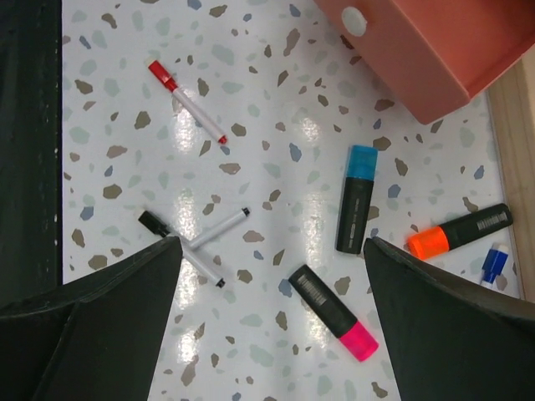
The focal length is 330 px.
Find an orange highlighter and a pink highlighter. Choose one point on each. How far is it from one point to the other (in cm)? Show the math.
Orange highlighter: at (466, 229), depth ~ 31.7 cm
Pink highlighter: at (338, 319), depth ~ 31.0 cm
Gap across the image ~ 15.2 cm
Depth gap = 31.7 - 31.0 = 0.7 cm
Distance = sqrt(gap across the image**2 + depth gap**2) = sqrt(15.2**2 + 0.7**2) = 15.2 cm
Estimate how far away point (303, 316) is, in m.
0.325
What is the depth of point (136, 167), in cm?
32.7
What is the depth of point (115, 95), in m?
0.330
